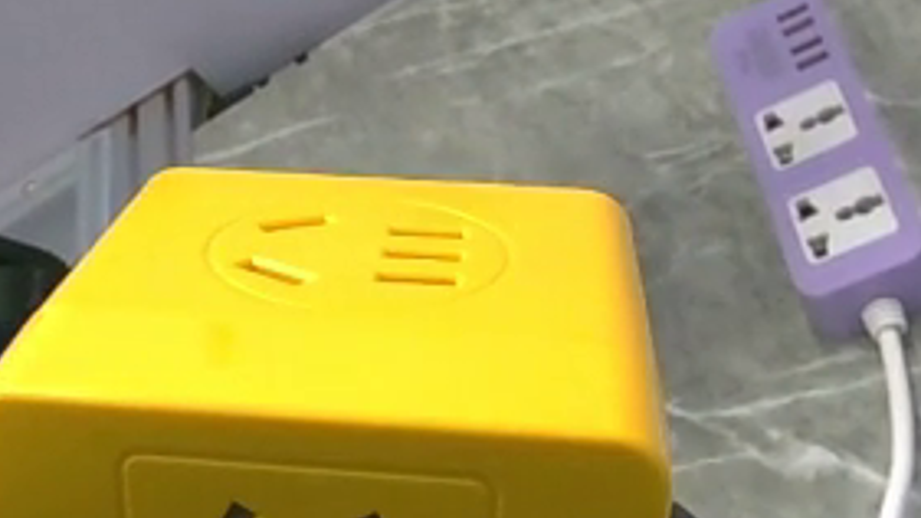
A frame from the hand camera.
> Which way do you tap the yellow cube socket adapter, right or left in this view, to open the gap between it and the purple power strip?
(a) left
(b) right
a
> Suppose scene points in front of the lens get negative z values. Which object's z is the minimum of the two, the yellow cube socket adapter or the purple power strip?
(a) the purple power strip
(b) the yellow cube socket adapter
a
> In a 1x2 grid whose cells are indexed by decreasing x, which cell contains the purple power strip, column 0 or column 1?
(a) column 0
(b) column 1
a
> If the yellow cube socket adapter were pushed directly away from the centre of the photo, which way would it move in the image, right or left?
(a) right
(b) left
b
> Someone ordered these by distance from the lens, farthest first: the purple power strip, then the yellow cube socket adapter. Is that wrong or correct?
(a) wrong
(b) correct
b
